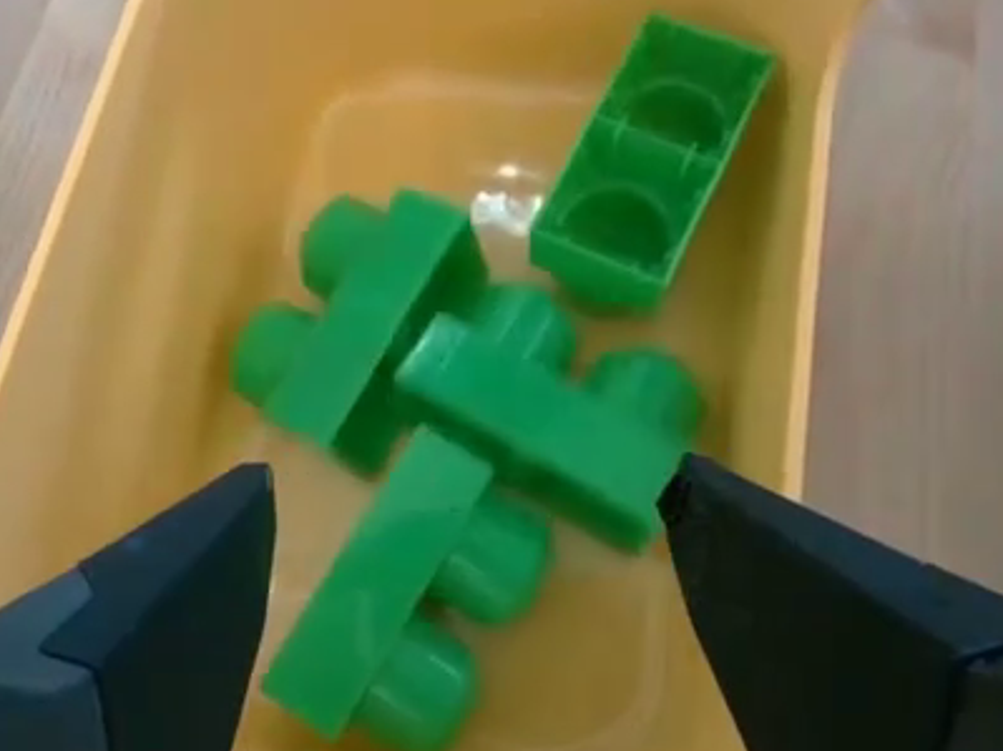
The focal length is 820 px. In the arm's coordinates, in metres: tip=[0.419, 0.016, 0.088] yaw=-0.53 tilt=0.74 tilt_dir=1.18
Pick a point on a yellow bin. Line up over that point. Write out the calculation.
Yellow bin: pixel (89, 287)
Going straight down, the gripper lands at: (485, 572)
Gap right in the image ≈ -0.072 m
Gap up in the image ≈ 0.050 m
Image right, in the arm's axes = (cos(yaw), sin(yaw)) = (cos(-0.53), sin(-0.53)) = (0.863, -0.506)
Image up, in the arm's axes = (-sin(yaw), cos(yaw)) = (0.506, 0.863)
Move = gap right × image right + gap up × image up = -0.072 × (0.863, -0.506) + 0.050 × (0.506, 0.863) = (-0.037, 0.080) m
Target = tip + move = (0.419, 0.016) + (-0.037, 0.080) = (0.382, 0.096) m
Distance to move = √((-0.037)² + 0.080²) = 0.088 m
Lined up before the move (within 0.02 m)? 0.088 ≥ 0.02, so no
